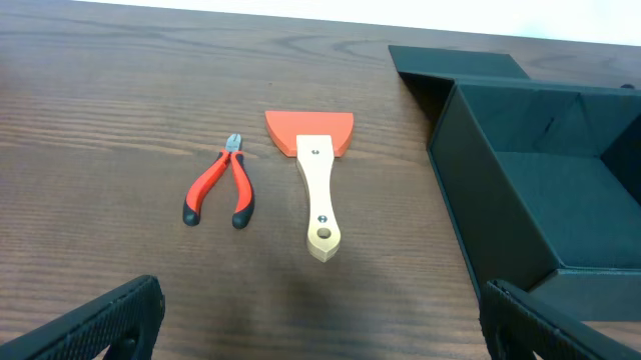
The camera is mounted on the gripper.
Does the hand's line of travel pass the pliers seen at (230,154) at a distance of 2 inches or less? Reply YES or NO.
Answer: NO
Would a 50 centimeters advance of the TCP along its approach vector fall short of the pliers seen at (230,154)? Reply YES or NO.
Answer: NO
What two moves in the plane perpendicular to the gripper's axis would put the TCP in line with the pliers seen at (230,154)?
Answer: left 3.4 inches / down 1.5 inches
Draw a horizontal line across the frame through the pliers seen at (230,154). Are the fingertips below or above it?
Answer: below
